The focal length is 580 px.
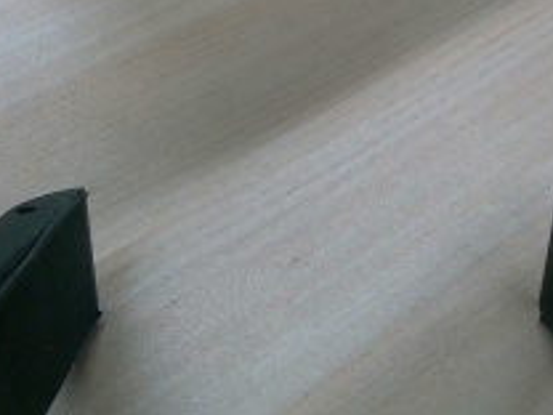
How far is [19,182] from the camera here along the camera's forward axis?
0.12 m

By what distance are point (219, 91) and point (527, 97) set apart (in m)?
0.07

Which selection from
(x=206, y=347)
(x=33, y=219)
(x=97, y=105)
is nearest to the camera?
(x=33, y=219)

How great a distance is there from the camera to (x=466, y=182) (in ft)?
0.39

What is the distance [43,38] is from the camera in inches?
5.26

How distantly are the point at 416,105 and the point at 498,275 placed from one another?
0.04m

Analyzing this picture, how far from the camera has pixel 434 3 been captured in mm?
140

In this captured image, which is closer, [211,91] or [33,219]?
[33,219]

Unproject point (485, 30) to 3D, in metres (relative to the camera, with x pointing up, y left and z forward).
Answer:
(0.043, -0.050, 0.137)

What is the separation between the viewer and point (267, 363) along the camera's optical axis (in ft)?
0.33

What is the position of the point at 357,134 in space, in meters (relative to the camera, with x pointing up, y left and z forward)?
(0.016, -0.017, 0.123)

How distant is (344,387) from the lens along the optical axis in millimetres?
100

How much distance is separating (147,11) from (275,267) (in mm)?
72

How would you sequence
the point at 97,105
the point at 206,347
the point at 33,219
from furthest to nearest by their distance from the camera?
the point at 97,105, the point at 206,347, the point at 33,219

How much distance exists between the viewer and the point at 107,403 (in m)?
0.10

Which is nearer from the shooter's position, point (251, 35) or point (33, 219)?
point (33, 219)

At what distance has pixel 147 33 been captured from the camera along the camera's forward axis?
0.14 m

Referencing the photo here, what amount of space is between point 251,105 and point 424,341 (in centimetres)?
6.0

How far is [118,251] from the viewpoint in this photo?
0.362ft

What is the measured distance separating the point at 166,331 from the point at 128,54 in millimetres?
65

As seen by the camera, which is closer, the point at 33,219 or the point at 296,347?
the point at 33,219

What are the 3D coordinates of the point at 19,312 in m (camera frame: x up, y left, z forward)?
(-0.012, 0.030, 0.068)
